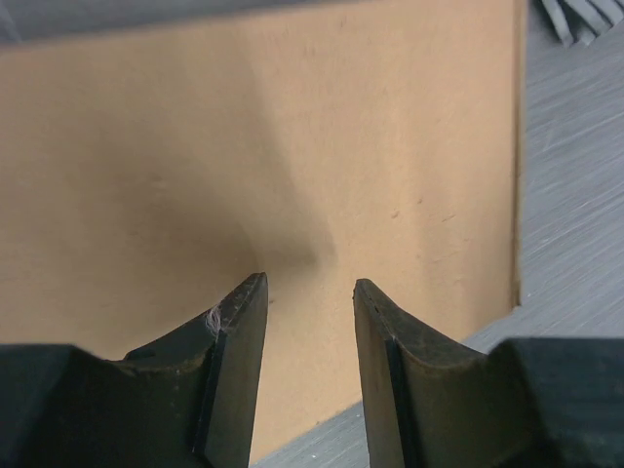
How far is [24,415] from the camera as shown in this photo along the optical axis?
0.104 ft

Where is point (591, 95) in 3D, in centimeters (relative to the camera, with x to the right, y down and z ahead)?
(22.9, -11.5, 30.9)

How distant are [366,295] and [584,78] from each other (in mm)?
305

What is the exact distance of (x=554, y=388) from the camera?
32 mm

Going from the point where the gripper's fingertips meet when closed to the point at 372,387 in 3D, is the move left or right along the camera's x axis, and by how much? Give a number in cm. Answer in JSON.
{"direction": "right", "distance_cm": 1.8}

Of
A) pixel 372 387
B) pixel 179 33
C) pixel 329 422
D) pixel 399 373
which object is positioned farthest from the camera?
pixel 329 422

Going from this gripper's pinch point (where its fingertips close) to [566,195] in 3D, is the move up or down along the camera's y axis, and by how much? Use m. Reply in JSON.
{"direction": "up", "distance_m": 0.053}

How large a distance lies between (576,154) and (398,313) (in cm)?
31.6

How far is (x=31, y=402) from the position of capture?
0.032 metres

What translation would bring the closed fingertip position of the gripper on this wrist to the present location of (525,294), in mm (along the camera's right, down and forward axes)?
(200, 38, 202)

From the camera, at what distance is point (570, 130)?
31.1 cm

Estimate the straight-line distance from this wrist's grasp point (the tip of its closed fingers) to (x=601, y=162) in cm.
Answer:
34.1

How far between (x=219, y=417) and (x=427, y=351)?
0.147ft

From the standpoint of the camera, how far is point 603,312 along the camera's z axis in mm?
436

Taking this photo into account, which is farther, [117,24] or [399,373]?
[117,24]

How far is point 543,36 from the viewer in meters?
0.266

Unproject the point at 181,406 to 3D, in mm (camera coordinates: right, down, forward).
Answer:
(-20, 26, 58)

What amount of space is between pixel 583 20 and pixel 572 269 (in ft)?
0.758

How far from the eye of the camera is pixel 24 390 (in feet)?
0.107

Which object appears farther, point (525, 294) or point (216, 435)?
point (525, 294)

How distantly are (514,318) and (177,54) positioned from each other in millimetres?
352

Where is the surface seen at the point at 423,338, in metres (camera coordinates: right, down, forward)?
(0.025, 0.023, 0.084)

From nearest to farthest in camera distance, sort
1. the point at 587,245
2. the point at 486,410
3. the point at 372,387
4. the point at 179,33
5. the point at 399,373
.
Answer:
1. the point at 486,410
2. the point at 399,373
3. the point at 372,387
4. the point at 179,33
5. the point at 587,245

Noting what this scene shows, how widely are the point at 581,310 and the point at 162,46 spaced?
466 millimetres

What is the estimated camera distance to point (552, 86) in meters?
0.285

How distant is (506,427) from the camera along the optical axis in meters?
0.038
